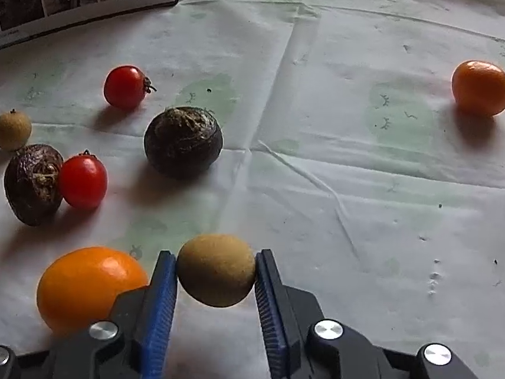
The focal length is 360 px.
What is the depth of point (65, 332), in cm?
11.5
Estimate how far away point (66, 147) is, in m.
0.21
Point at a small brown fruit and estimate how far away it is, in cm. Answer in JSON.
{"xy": [215, 276], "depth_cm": 10.9}
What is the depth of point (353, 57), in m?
0.24
